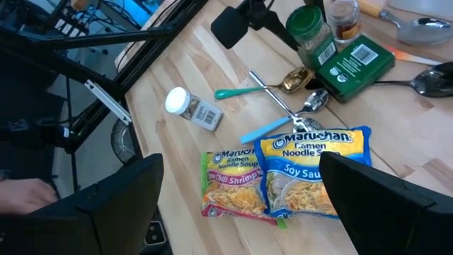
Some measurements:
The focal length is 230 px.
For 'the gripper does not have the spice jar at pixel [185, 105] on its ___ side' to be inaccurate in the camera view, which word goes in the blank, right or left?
left
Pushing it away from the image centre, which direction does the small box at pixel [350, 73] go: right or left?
right
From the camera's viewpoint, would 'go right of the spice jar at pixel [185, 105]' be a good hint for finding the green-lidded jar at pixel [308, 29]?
yes
